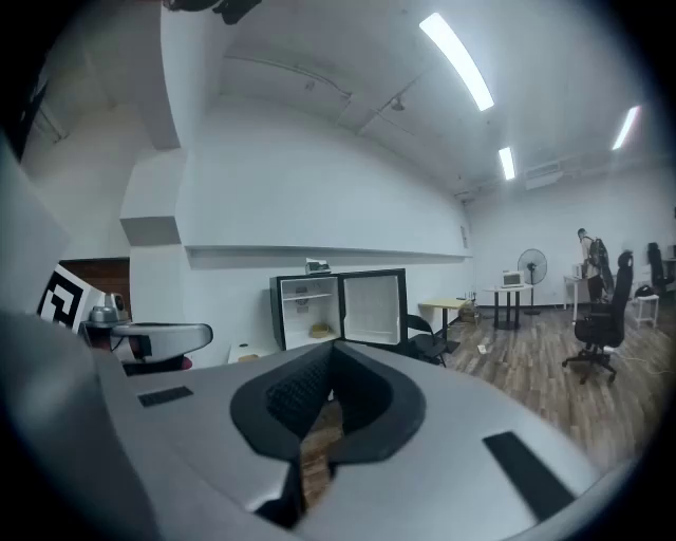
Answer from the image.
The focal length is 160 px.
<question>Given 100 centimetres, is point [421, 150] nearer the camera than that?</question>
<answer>no</answer>
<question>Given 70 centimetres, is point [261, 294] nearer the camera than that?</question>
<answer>no</answer>
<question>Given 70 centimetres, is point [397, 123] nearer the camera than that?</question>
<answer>no</answer>
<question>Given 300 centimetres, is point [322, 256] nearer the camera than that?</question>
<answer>yes</answer>
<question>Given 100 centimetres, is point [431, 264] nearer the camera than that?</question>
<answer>no</answer>
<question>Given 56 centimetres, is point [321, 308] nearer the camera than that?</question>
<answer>no</answer>
